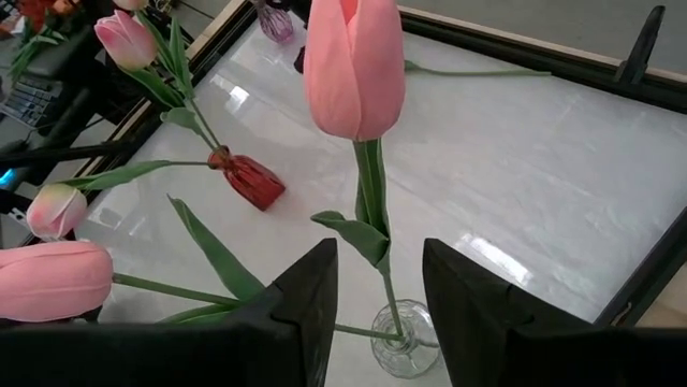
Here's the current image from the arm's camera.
Measured against the claw, the red vase near (253, 181) lies left.
To center on the pink tulip near (56, 274), the arm must translate left.
Aiming the end effector at the flower near (354, 46) requires, in the camera image, a move up.
Depth-wise, along the approach, the pink tulip near (56, 274) lies in front of the fingers by 2.4 centimetres.
